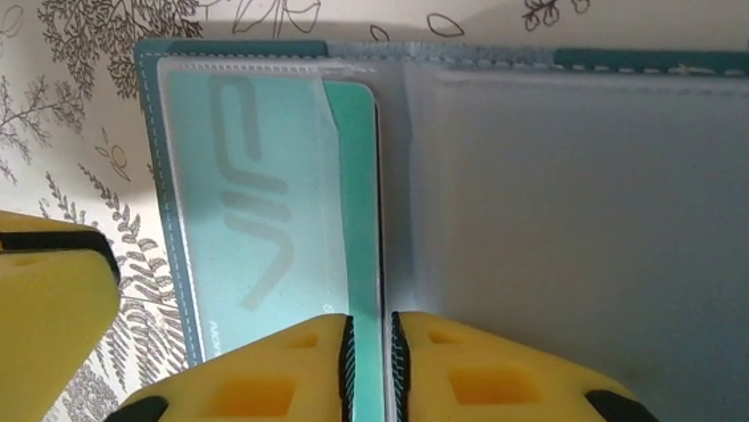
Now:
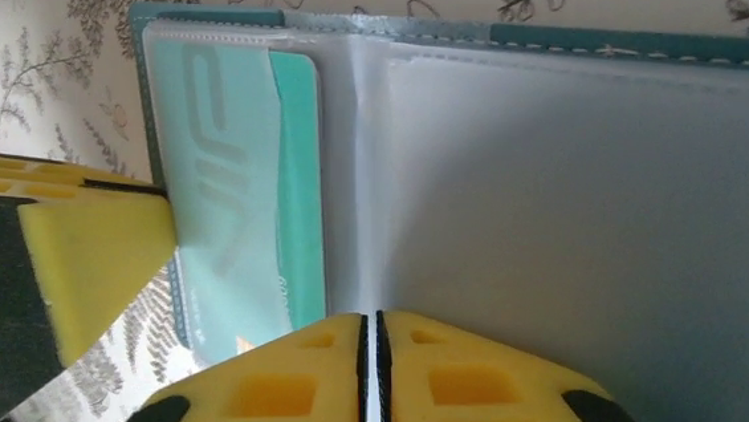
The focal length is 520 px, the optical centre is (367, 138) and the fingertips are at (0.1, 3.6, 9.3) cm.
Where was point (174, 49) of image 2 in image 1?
[198, 83]
